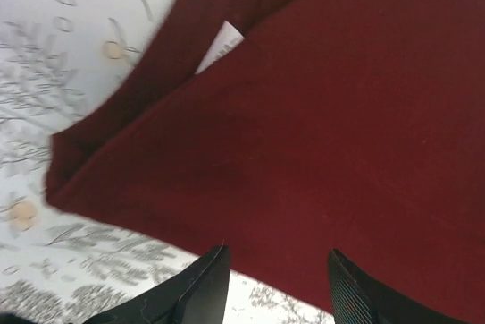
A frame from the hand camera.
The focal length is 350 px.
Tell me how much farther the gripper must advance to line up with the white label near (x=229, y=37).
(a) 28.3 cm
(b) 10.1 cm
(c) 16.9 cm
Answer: (b)
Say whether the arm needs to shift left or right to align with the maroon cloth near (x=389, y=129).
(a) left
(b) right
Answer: (b)
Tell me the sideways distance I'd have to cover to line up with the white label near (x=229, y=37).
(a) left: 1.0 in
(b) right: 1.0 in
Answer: (a)
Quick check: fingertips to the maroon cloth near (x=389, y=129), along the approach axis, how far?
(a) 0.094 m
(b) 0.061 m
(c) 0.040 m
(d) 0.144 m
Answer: (a)
